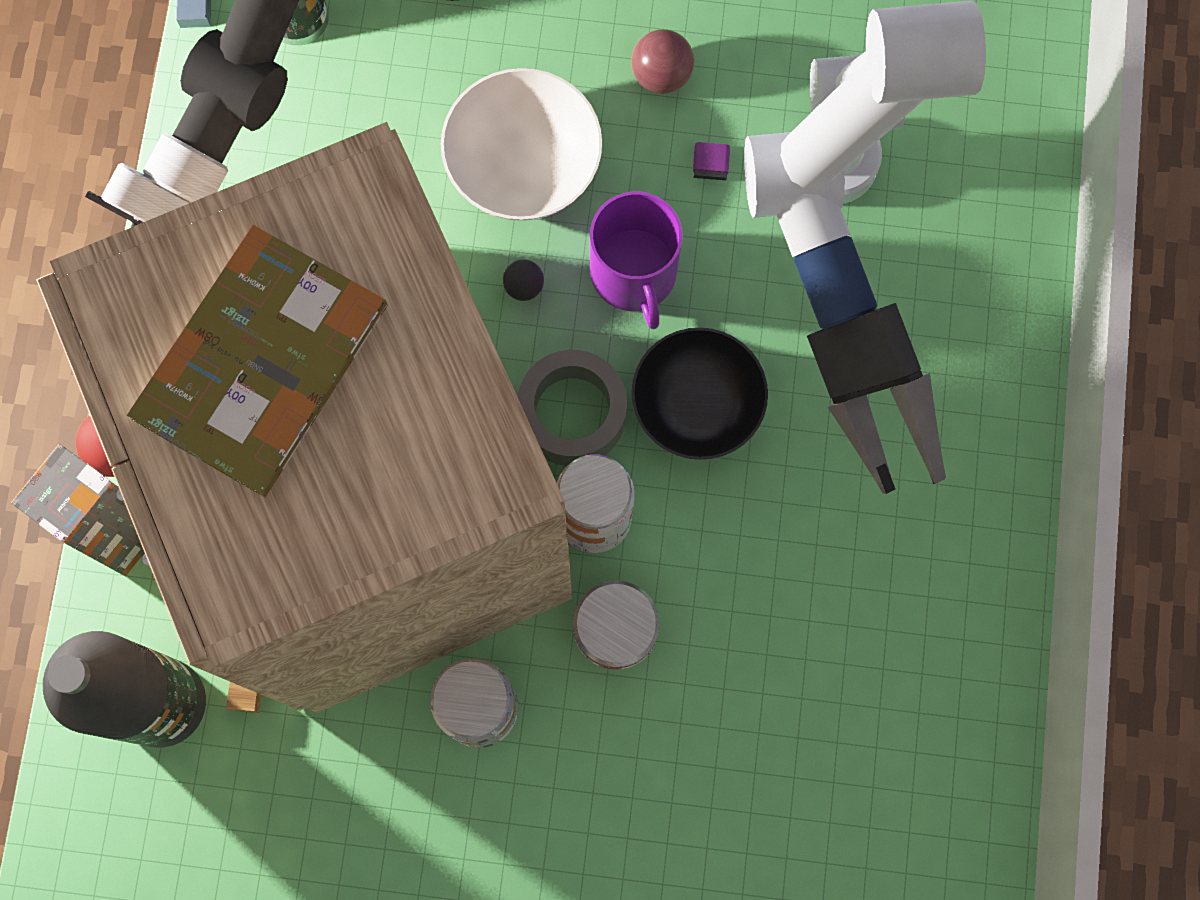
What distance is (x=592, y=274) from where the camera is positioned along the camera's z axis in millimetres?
1743

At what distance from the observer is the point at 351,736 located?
1666 millimetres

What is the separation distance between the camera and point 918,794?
165.7cm

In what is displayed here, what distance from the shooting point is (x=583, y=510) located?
1577mm

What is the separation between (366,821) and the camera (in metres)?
1.649

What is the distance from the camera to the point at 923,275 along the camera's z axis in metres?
1.774

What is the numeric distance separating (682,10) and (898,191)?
308 millimetres

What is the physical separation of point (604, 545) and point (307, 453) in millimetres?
484

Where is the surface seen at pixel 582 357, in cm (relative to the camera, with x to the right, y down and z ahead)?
(-1.8, -9.3, 170.3)

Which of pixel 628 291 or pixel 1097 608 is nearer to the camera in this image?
pixel 1097 608

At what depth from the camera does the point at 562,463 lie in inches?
67.67

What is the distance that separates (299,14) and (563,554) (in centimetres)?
70.3

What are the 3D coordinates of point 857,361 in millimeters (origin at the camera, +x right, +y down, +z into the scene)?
(232, -80, 1527)

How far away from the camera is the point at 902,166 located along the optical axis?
1801mm

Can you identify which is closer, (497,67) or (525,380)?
(525,380)

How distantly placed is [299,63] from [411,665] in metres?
0.665
